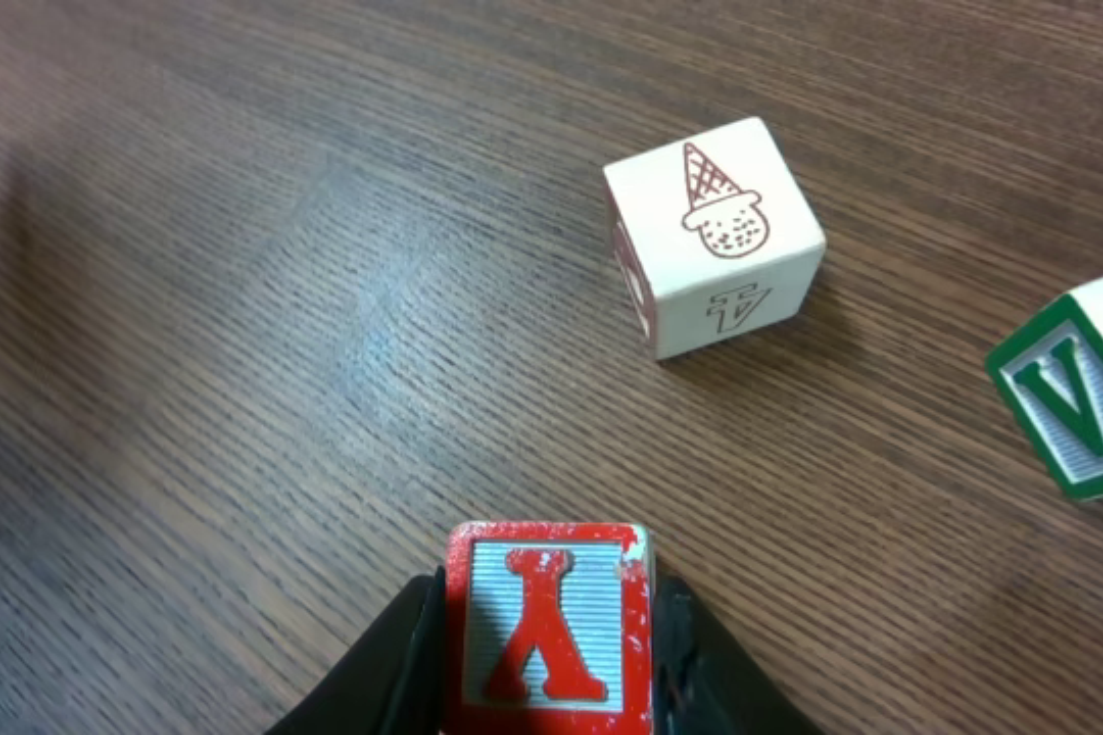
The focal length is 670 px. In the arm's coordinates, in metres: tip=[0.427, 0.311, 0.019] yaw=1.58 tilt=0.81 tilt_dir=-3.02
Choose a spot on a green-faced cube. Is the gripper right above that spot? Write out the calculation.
Green-faced cube: pixel (1097, 370)
Where the gripper would land: (547, 609)
Offset right in the image: about 0.083 m
Offset up in the image: about 0.034 m
Image right, in the arm's axes = (cos(yaw), sin(yaw)) = (cos(1.58), sin(1.58)) = (-0.009, 1.000)
Image up, in the arm's axes = (-sin(yaw), cos(yaw)) = (-1.000, -0.009)
Move = offset right * image right + offset up * image up = 0.083 * (-0.009, 1.000) + 0.034 * (-1.000, -0.009) = (-0.035, 0.083) m
New position = tip + move = (0.427, 0.311) + (-0.035, 0.083) = (0.392, 0.394) m
Distance to move = sqrt((-0.035)^2 + 0.083^2) = 0.090 m
Lined up (within 0.02 m)? 0.090 >= 0.02, so no
